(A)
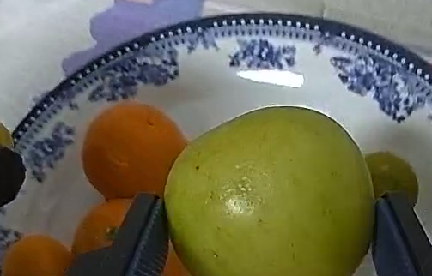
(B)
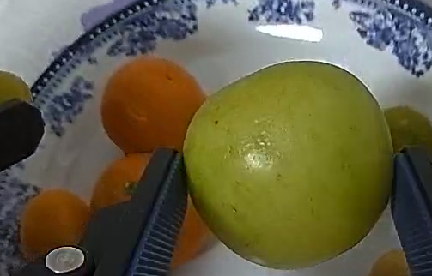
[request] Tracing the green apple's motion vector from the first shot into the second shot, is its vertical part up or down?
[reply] up
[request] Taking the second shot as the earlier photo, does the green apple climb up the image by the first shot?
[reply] no
